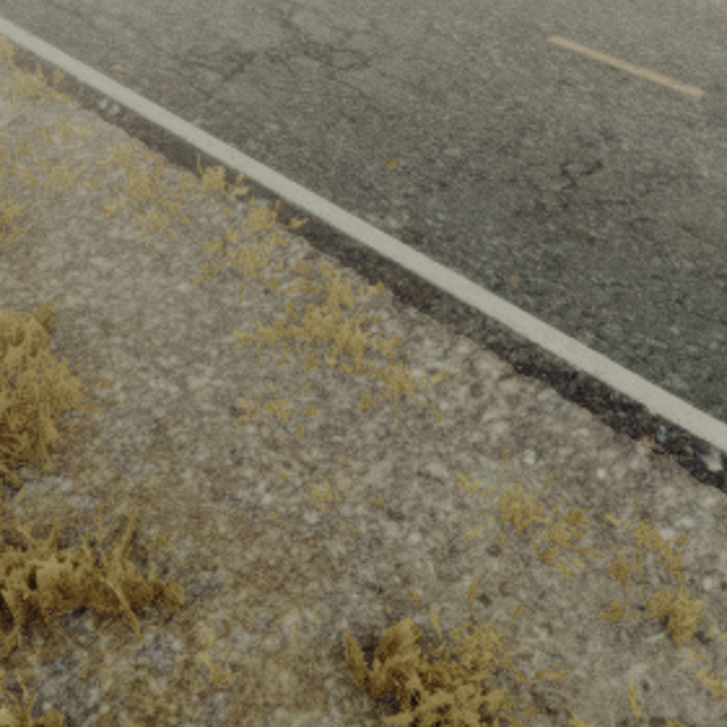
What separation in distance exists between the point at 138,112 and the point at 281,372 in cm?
282

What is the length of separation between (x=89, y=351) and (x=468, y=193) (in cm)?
280

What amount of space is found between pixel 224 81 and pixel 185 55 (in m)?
0.56

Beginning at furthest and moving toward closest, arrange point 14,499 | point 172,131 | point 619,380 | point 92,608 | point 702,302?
point 172,131 > point 702,302 > point 619,380 > point 14,499 > point 92,608

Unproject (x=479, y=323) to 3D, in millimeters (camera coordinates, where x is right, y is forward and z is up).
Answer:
(674, 4978, 264)

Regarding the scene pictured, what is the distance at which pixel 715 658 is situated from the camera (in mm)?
3804

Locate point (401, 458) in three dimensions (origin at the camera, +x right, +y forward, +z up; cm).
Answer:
(18, 435, -46)

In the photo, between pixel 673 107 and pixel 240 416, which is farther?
pixel 673 107

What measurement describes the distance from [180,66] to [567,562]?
16.4 ft

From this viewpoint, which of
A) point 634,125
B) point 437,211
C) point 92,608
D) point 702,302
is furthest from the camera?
point 634,125

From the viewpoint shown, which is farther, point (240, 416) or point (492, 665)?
point (240, 416)

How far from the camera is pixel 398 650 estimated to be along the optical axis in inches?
136

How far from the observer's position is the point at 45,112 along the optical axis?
6268 millimetres

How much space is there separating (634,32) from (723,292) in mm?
4017

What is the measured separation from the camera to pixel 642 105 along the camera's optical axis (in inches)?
273

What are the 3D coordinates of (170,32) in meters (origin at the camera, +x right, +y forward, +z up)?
(-1.75, 7.10, 2.99)

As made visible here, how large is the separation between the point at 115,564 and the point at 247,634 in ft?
2.12

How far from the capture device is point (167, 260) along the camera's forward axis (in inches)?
205

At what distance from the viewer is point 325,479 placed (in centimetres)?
406

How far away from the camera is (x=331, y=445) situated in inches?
171

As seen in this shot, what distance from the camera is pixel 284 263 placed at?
530cm

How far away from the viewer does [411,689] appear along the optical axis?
3187 mm

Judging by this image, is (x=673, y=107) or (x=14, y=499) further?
(x=673, y=107)
